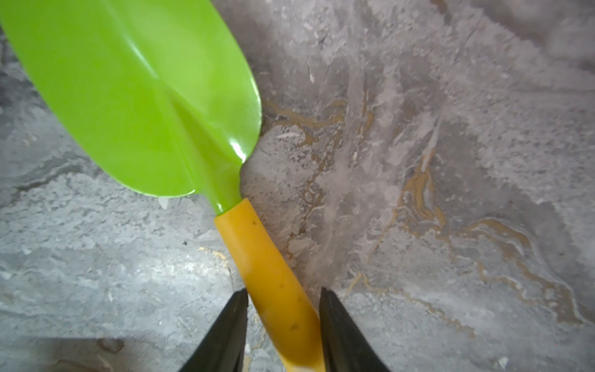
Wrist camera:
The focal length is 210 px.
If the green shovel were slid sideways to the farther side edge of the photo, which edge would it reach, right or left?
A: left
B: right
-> B
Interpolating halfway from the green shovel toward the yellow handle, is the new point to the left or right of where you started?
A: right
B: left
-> A
